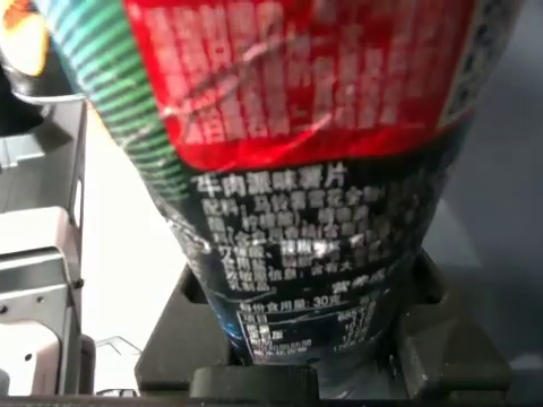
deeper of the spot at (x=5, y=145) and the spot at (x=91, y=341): the spot at (x=5, y=145)
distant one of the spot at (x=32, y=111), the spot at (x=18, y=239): the spot at (x=32, y=111)
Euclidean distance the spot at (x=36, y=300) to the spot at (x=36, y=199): 10.9cm
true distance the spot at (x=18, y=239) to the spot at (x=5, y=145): 13.7cm
